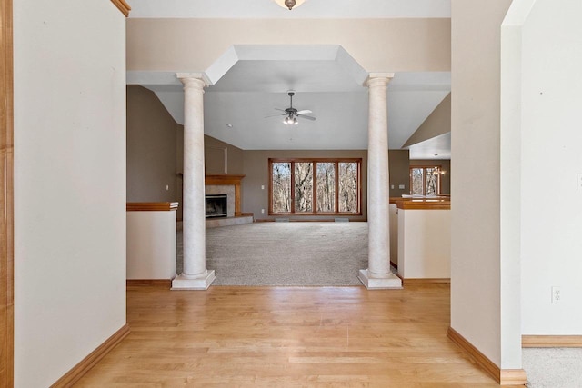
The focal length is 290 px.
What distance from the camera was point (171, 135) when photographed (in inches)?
285

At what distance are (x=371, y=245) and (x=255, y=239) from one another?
3324 mm

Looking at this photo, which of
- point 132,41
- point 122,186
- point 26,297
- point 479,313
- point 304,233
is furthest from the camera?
point 304,233

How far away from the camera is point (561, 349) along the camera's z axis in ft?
6.56

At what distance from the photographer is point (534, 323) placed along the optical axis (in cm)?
206

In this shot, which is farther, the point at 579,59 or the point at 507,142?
the point at 579,59

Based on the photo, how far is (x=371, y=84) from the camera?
3336 mm

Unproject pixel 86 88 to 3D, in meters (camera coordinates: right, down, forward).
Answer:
(-1.31, -0.68, 1.85)

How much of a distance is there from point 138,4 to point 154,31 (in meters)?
0.26

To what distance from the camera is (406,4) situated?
9.98ft

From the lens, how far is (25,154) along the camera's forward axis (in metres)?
1.42

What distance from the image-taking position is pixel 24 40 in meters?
1.41

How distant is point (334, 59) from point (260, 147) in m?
6.29

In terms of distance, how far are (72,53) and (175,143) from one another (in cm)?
607

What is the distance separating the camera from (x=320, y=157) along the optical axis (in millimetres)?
9883

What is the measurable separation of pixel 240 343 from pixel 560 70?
9.84 feet

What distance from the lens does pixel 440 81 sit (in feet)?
11.4

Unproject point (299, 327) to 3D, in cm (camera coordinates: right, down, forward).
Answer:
(7, 109, 235)

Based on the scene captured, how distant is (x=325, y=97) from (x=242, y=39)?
12.8 ft

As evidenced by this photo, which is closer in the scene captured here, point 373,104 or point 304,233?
point 373,104

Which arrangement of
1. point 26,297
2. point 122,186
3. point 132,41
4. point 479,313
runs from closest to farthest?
1. point 26,297
2. point 479,313
3. point 122,186
4. point 132,41

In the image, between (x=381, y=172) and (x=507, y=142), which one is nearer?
(x=507, y=142)

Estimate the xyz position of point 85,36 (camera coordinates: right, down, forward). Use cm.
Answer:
(-131, -100, 183)
